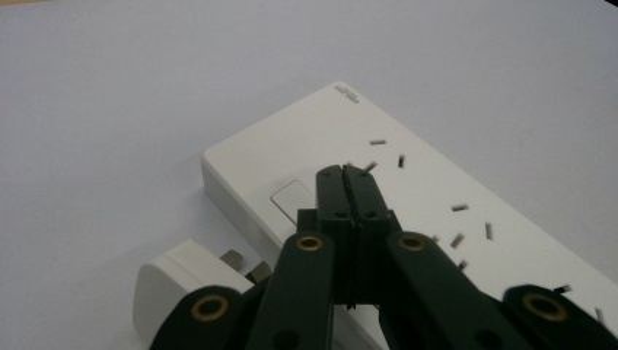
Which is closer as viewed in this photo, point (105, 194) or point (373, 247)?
point (373, 247)

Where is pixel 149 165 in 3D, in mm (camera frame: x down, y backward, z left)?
(-5, -146, 74)

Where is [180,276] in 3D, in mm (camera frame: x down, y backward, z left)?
(27, -84, 35)

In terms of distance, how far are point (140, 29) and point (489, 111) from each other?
238 millimetres

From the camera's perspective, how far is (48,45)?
18.4 cm

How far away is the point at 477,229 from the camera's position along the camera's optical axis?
123 mm

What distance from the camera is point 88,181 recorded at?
137 mm

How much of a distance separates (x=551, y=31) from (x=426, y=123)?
22.5cm

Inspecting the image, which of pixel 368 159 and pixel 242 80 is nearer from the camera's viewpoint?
pixel 368 159

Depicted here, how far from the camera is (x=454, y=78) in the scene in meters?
0.23

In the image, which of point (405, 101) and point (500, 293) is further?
point (405, 101)

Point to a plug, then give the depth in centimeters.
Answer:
[181, 280], 8.3 centimeters

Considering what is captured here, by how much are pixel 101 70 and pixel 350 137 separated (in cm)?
14.8

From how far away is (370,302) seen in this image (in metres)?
0.08

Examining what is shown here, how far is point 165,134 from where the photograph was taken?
158mm

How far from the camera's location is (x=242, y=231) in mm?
129

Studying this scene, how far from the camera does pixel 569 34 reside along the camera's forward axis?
0.31 metres

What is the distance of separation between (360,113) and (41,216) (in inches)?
5.60
